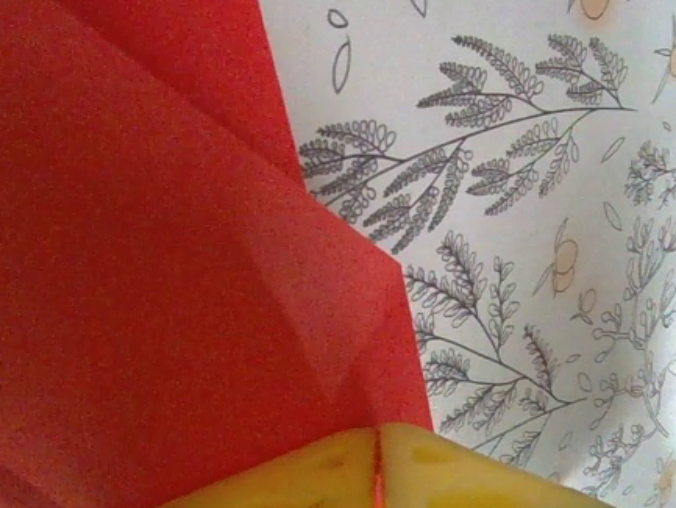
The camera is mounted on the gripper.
From where the camera stands, is the spot at (405, 208) or the spot at (526, 210) closer?
(a) the spot at (526, 210) (b) the spot at (405, 208)
Answer: b
Tell me how far into the scene the spot at (656, 313) sits, measured from the camera.
(a) 33 cm (b) 19 cm
Answer: b
How far into the scene is the spot at (281, 61), counting from the camera?
(a) 5 cm (b) 9 cm
Answer: b
What's the distance from my viewpoint to the spot at (558, 83)?
(a) 9 cm (b) 13 cm
Answer: b
what is distance of the spot at (555, 429) to the camera
(a) 16 cm (b) 8 cm
Answer: a
